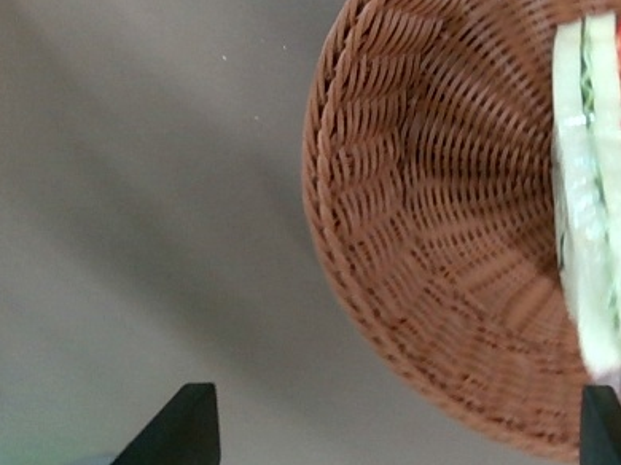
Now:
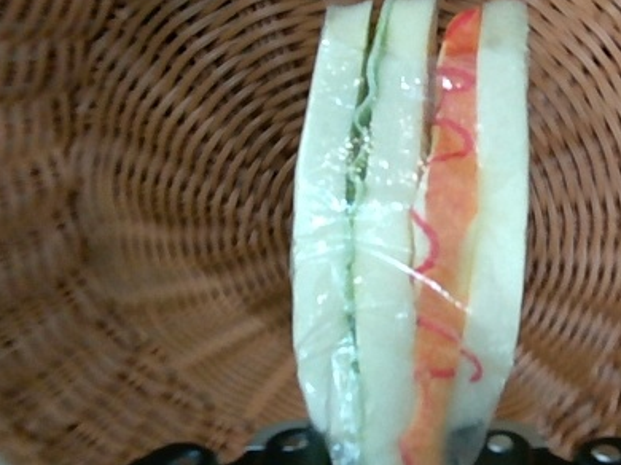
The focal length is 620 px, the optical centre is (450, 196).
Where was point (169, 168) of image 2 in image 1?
[470, 136]
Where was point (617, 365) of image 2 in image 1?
out of view
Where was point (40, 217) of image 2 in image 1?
[385, 174]
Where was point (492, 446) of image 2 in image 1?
on the gripper
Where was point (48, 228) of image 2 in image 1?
[389, 182]
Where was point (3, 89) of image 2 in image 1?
[380, 87]
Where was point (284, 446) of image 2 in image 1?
on the gripper
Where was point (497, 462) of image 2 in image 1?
on the gripper
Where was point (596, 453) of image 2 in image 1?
on the gripper
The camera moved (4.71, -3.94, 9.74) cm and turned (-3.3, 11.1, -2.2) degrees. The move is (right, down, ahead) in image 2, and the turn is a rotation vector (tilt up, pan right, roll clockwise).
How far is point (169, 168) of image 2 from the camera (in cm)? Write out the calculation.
Match in image 1: (470, 136)
Lens distortion: small
Corrected for the turn = (470, 136) rotated by (3.3, -11.1, 2.2) degrees = (352, 97)
Parallax in x = 352 - 169 = 183 px
Pixels from centre = 352 - 450 = -98 px
Depth = (focal length · move right - pixels from centre · move ahead) / parallax = (620 · 4.71 - (-98) · 9.74) / 183 = (2920.2 - (-954.52)) / 183 = 3874.72 / 183 = 21.2 cm
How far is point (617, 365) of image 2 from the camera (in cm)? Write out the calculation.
Match in image 1: out of view, so can't triangulate
Depth by eye ≈ 24.2 cm
